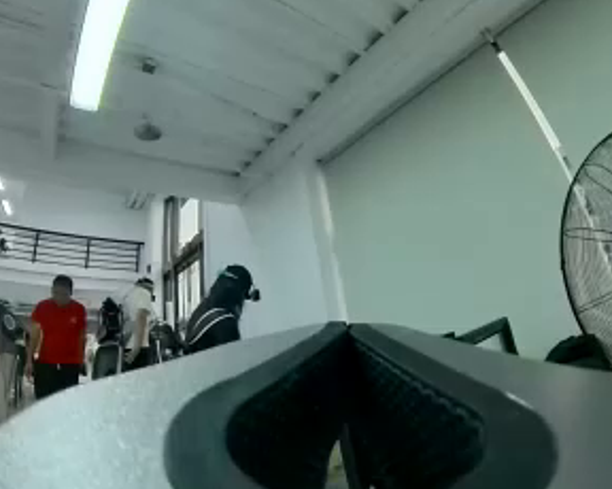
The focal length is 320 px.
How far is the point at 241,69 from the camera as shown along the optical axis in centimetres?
200.9

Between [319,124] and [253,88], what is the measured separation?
0.584 m

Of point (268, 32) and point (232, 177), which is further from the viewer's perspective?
point (232, 177)

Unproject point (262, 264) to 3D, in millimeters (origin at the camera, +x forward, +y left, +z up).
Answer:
(3126, 417, -198)

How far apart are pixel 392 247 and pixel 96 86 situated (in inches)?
83.09

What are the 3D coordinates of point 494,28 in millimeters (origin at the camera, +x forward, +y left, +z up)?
(1468, -1158, 1289)

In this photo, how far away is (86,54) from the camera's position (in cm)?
132.1

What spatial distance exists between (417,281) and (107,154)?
9.402 feet

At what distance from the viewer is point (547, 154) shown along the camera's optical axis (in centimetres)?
133.5

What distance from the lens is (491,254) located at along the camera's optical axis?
160.2cm

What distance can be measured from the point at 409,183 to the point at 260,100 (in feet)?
4.394

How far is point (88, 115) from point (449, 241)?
2840mm

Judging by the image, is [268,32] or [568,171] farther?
[268,32]

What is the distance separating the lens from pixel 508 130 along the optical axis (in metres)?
1.491

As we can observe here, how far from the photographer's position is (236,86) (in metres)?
2.174

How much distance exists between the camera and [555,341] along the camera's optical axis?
4.380 feet

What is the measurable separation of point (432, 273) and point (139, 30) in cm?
234.4

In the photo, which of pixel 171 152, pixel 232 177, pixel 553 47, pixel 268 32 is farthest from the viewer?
pixel 232 177

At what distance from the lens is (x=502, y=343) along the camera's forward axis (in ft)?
3.273

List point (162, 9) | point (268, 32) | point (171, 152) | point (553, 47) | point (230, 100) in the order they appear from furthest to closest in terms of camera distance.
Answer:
point (171, 152), point (230, 100), point (268, 32), point (162, 9), point (553, 47)

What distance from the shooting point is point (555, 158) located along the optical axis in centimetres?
130.3

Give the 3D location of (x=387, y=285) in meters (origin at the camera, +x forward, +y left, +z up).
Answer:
(2.169, -0.550, -0.293)

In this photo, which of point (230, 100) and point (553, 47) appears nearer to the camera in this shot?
point (553, 47)
